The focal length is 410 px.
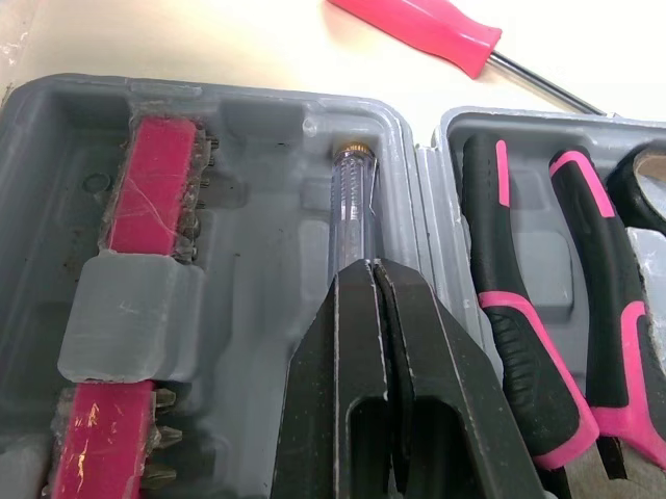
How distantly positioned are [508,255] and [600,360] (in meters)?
0.037

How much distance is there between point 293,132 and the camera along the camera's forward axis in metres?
0.131

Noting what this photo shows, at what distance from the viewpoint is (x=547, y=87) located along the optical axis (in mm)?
178

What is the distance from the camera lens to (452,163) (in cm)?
12.2

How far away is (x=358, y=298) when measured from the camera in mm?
74

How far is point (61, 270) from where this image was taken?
0.111 m

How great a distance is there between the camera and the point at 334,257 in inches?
4.39

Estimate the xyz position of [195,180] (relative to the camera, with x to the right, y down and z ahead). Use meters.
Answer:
(-0.038, -0.019, 0.113)

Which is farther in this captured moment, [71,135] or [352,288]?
[71,135]

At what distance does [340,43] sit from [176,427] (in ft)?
0.523

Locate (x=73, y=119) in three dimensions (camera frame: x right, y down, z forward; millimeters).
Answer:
(-78, -40, 122)

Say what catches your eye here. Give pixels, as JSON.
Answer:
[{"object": "clear screwdriver", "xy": [351, 203]}]

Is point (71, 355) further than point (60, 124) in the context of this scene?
No

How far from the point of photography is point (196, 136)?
11.8cm

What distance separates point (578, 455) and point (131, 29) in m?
0.215

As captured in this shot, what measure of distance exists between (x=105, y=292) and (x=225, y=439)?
4.6 cm

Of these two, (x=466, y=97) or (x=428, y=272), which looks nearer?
(x=428, y=272)

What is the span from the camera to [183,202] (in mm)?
109
